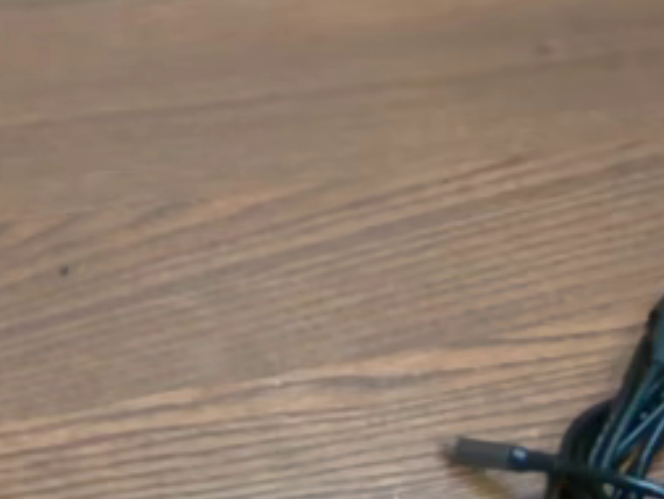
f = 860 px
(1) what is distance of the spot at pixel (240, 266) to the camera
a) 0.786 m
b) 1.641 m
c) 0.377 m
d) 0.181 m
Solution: c) 0.377 m
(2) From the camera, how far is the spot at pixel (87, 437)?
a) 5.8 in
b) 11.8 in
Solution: b) 11.8 in
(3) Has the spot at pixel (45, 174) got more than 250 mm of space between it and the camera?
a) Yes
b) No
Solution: a) Yes
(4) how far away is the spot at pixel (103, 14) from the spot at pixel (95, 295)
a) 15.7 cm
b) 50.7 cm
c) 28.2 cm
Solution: c) 28.2 cm
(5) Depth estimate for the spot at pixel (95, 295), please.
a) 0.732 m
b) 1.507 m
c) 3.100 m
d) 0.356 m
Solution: d) 0.356 m
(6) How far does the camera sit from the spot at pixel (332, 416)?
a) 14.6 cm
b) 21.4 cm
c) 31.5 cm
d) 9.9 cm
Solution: c) 31.5 cm
